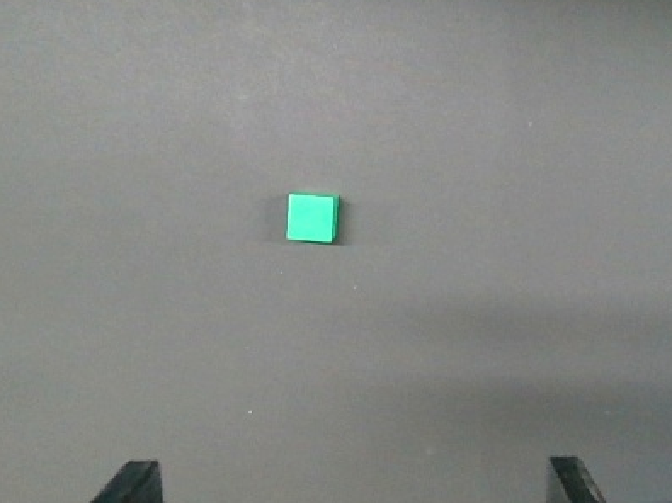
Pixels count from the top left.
sensor-to-spot at [560, 216] distance: 530 mm
the spot at [176, 269] vs the spot at [157, 478] closest: the spot at [157, 478]
d(the spot at [637, 486], the spot at [157, 478]): 526 mm
the spot at [72, 296] depth estimate: 577 mm
